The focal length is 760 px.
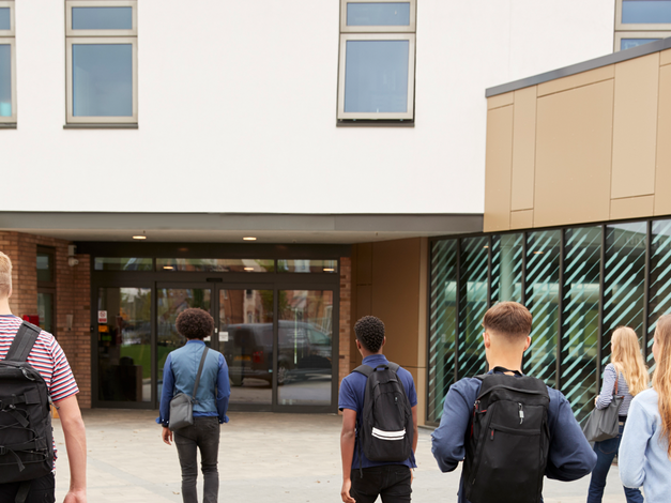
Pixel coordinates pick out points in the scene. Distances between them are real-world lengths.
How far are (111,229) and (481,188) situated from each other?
4.92 m

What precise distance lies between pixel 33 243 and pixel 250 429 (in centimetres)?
434

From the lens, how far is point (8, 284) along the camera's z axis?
3407mm

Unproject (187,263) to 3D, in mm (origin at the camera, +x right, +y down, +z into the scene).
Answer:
(-2445, 208, 13001)

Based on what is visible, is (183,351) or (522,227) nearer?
(183,351)

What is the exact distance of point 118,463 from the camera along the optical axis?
841 centimetres

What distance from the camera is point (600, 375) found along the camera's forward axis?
8281 mm

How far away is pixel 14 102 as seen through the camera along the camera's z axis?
10.2 m

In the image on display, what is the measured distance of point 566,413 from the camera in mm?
3214

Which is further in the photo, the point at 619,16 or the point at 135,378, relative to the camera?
the point at 135,378

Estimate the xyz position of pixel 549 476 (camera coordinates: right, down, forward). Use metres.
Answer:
(0.94, 0.99, 3.25)

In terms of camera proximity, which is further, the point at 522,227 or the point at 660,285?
the point at 522,227

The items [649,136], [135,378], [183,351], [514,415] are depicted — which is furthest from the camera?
[135,378]

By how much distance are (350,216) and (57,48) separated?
4381 mm

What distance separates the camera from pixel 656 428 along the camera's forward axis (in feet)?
10.9

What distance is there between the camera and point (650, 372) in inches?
298

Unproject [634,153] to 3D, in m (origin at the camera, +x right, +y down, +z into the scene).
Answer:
(3.10, -1.01, 7.62)

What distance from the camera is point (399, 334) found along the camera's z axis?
11.6 m

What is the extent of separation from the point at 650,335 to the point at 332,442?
14.4 ft

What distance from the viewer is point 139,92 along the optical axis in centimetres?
1000

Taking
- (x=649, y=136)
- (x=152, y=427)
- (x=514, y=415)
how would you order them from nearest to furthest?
1. (x=514, y=415)
2. (x=649, y=136)
3. (x=152, y=427)

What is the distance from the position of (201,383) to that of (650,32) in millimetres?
7075

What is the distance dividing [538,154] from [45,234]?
294 inches
